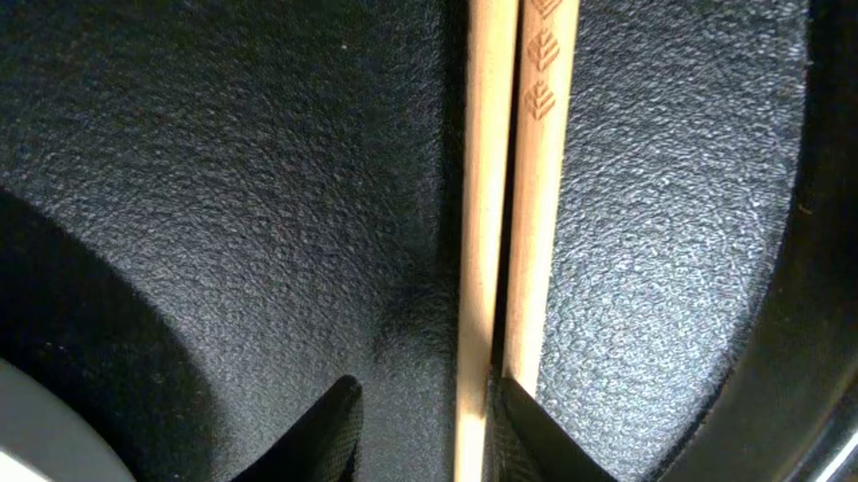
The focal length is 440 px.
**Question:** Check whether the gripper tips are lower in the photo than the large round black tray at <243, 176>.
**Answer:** yes

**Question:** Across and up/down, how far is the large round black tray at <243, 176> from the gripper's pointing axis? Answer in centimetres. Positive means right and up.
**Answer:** (-3.4, 4.8)

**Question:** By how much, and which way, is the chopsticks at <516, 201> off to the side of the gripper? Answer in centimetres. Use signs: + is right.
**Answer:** 1.7

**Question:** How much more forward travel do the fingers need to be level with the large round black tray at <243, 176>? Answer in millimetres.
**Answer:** 6

